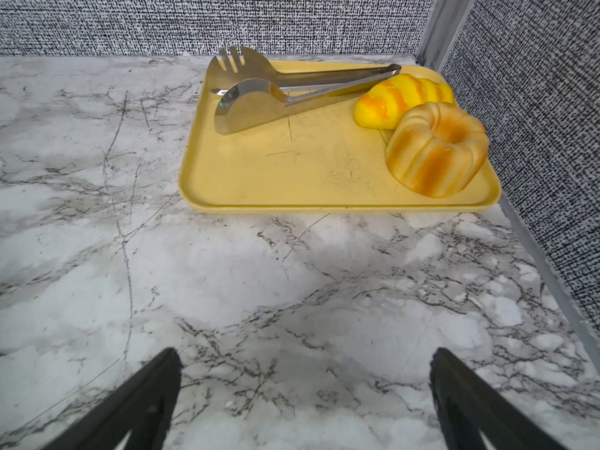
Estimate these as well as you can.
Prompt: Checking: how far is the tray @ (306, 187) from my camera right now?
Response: 250 millimeters

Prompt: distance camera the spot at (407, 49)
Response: 398 millimeters

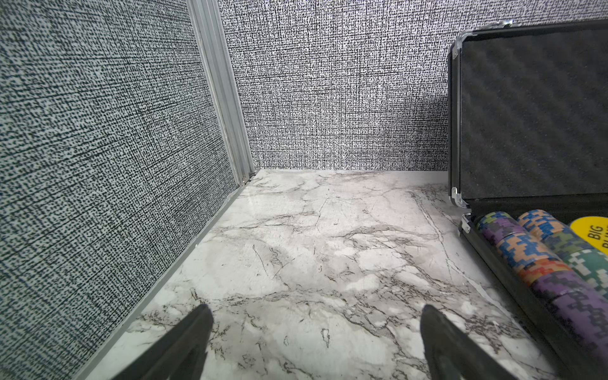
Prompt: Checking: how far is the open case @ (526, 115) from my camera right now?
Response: 260 millimeters

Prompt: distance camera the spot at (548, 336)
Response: 168 millimeters

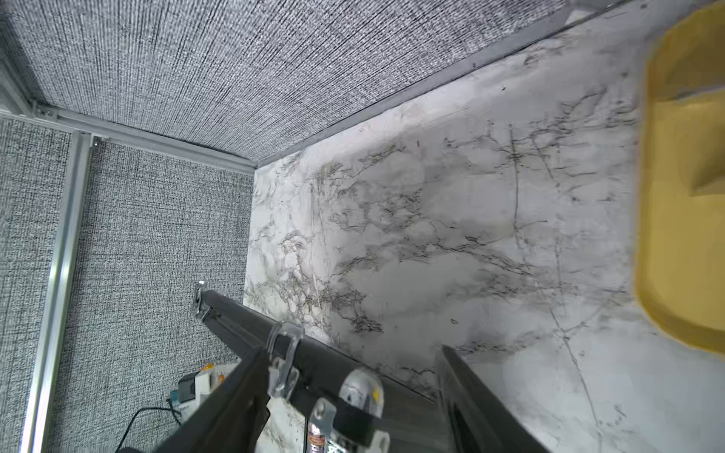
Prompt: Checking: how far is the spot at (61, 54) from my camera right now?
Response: 393 millimeters

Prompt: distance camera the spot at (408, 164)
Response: 373 millimeters

